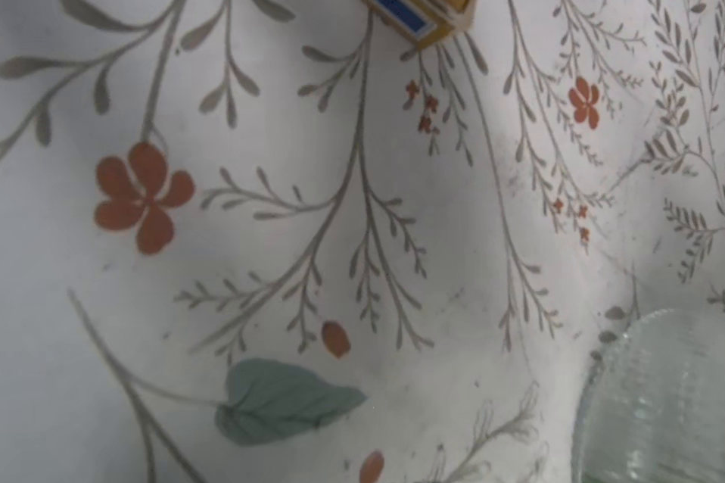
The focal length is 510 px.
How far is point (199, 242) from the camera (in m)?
0.105
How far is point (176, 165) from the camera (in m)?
0.103
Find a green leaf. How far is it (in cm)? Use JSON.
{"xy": [281, 402], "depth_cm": 11.1}
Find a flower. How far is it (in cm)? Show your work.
Position in the image: (134, 203)
Endpoints: (117, 230), (164, 155)
Size in pixels = √((164 - 117)² + (230 - 155)²) = 89 px
Real size ≈ 1.6 cm
Distance = focal length · real size / size in pixels = 510 · 1.6 / 89 = 9.2 cm
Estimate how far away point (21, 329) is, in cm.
9.0
